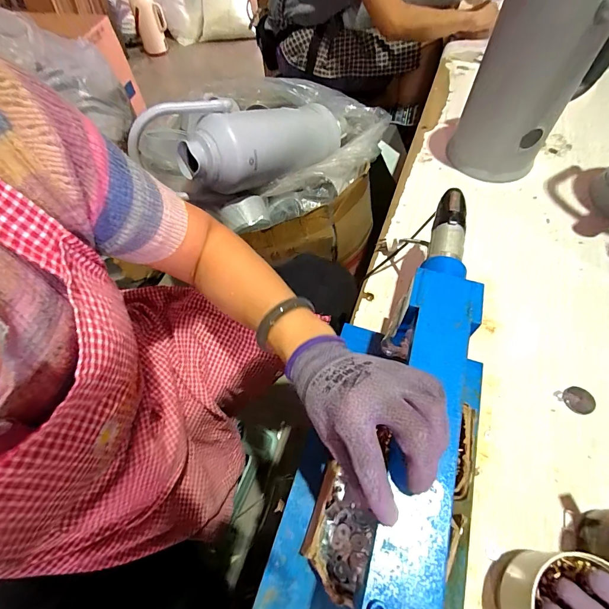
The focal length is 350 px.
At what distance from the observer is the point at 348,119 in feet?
3.388

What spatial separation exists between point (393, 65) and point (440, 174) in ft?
2.067

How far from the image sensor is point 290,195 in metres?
0.830

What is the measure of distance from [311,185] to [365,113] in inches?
14.28

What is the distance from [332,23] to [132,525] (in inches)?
52.03

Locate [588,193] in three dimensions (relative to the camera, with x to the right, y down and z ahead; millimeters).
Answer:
(534, -209, 655)

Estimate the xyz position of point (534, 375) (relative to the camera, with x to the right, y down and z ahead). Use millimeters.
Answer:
(322, 99, 488)

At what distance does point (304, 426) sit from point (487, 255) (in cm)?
76.2

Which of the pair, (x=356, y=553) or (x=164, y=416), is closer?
(x=356, y=553)

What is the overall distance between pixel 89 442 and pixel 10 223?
170 mm

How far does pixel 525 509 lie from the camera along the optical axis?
16.04 inches

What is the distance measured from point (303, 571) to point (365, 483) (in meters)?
0.207

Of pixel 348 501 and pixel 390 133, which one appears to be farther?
pixel 390 133

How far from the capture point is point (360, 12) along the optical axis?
980 millimetres

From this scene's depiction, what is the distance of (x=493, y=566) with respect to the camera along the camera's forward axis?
1.229 ft

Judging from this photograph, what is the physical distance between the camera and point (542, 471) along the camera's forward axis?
1.397 ft

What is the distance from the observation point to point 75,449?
26.5 centimetres

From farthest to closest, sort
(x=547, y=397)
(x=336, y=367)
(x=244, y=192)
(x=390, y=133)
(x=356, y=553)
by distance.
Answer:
(x=390, y=133)
(x=244, y=192)
(x=547, y=397)
(x=356, y=553)
(x=336, y=367)

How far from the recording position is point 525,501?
0.413 m

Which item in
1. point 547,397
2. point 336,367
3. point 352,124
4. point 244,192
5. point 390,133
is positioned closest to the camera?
point 336,367

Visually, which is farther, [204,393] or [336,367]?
[204,393]

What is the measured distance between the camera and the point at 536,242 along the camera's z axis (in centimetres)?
61.0

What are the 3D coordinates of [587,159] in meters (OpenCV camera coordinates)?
(0.579, -0.298, 0.714)
